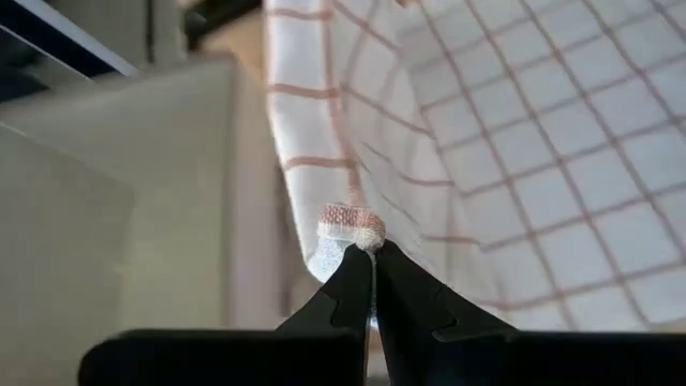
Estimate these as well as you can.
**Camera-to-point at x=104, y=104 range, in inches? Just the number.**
13.9

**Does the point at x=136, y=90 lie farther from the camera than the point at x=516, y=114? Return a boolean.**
False

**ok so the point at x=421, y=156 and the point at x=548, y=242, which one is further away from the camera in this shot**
point at x=421, y=156

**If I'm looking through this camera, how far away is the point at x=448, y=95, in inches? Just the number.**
16.9

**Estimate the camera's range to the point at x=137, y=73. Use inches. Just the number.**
12.6

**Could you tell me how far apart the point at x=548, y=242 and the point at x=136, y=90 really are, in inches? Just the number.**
17.1

